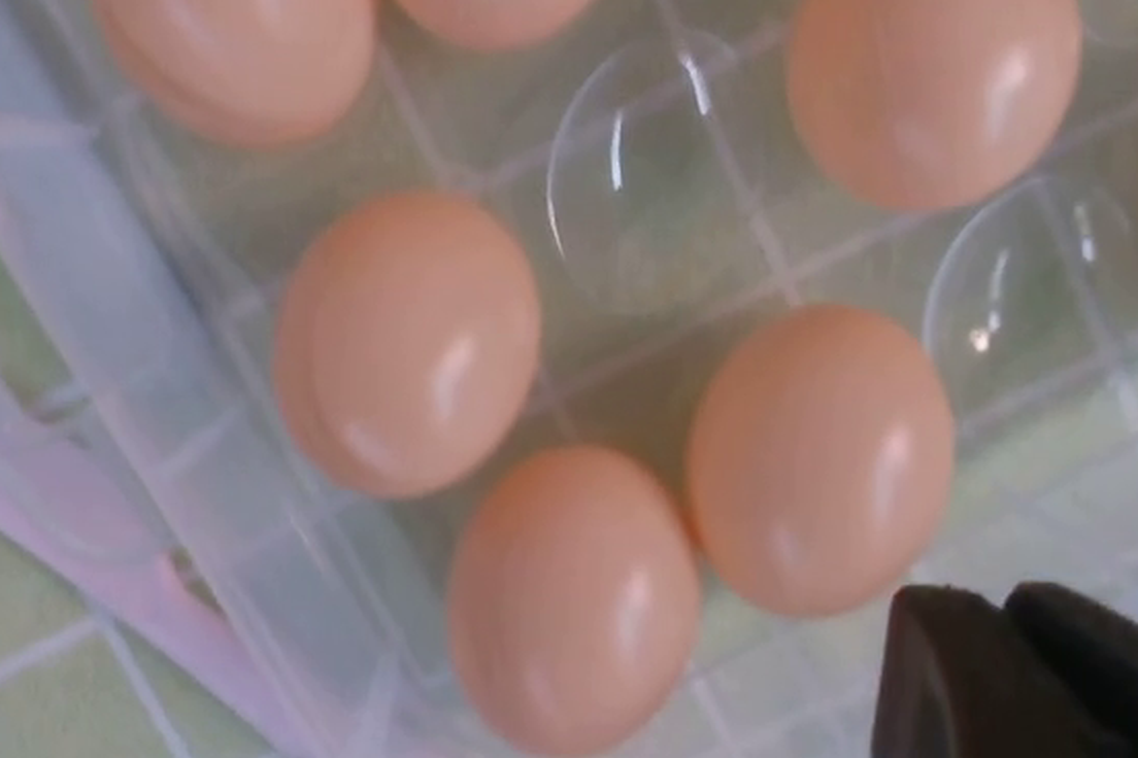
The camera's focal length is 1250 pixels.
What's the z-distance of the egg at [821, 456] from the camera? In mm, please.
185 mm.
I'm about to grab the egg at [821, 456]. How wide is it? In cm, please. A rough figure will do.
4 cm.
